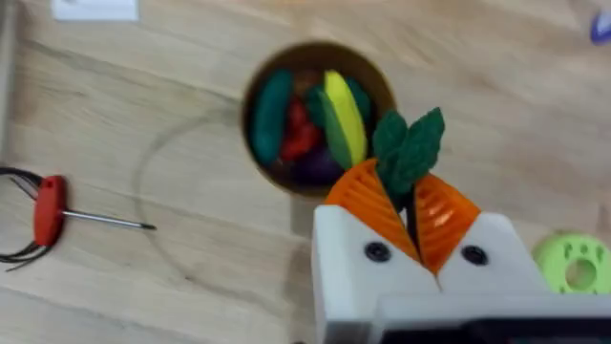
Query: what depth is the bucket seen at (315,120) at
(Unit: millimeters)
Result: 360 mm or so.
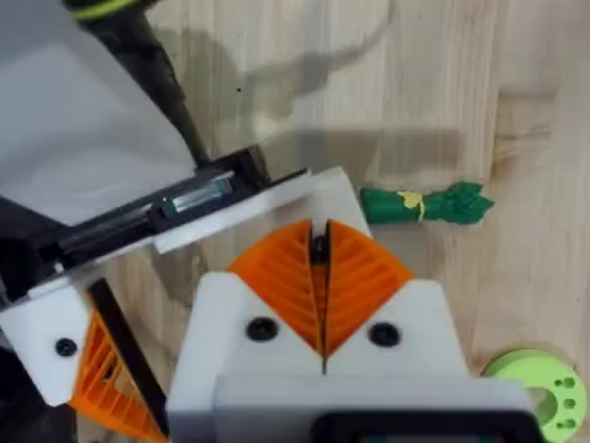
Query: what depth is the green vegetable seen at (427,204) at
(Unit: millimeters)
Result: 353 mm or so.
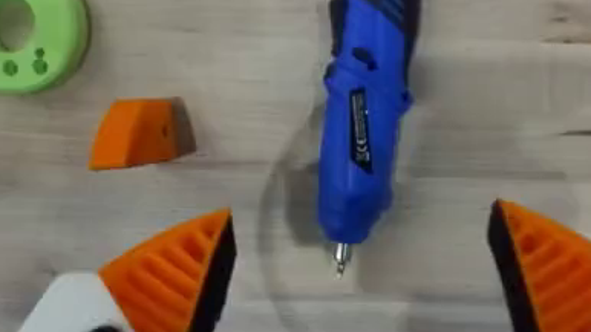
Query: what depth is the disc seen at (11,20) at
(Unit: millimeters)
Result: 395 mm or so.
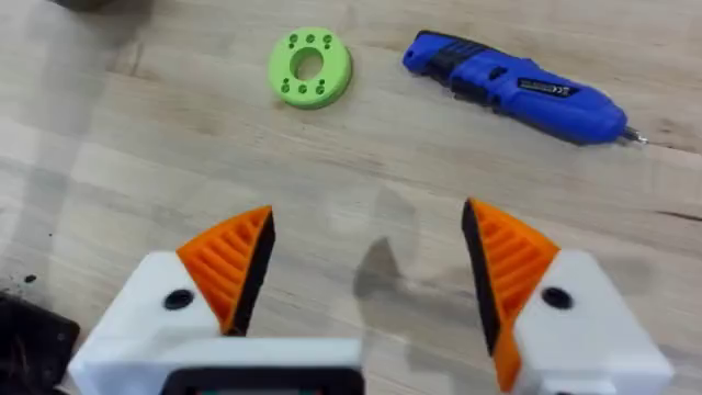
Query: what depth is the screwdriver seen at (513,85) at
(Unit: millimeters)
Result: 357 mm or so.
